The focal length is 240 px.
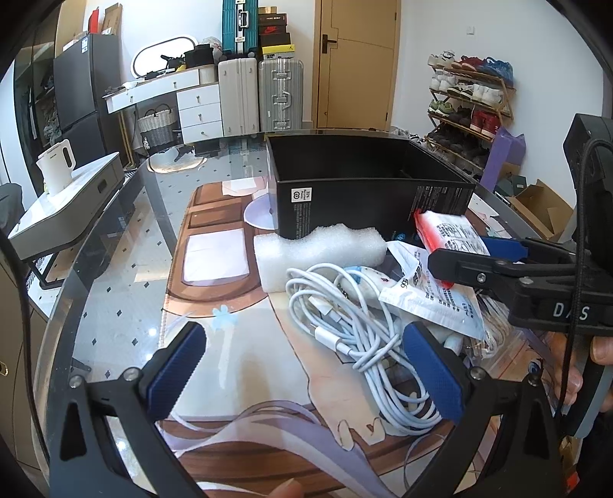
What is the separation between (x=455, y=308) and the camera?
111 mm

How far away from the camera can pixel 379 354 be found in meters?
0.110

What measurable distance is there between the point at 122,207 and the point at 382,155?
14.80 inches

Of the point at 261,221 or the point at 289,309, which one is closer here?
the point at 289,309

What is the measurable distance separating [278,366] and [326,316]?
4.4 cm

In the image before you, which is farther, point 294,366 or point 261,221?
point 261,221

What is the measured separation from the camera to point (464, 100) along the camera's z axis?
1.077 m

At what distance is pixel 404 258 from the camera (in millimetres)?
142

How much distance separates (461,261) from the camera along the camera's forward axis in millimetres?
109

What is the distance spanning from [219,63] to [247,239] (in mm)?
1827

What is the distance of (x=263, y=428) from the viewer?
0.327ft

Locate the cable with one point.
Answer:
(347, 326)

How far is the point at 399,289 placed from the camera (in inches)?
4.53

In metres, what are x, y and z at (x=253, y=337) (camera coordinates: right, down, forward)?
(-0.033, 0.053, 0.142)

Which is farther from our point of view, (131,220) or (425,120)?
(425,120)

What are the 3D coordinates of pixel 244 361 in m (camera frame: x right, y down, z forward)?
(-0.037, 0.065, 0.129)

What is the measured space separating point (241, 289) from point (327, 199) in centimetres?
9.0

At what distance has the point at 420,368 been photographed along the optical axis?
0.285ft
